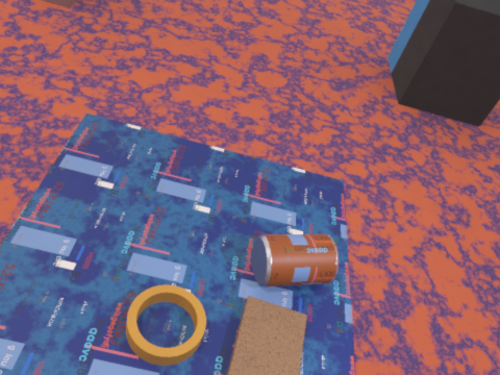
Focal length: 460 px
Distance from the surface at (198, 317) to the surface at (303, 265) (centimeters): 16.1
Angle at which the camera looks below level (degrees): 43
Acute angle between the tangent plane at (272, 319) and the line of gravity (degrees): 90
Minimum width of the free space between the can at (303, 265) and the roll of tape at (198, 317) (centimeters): 9.3
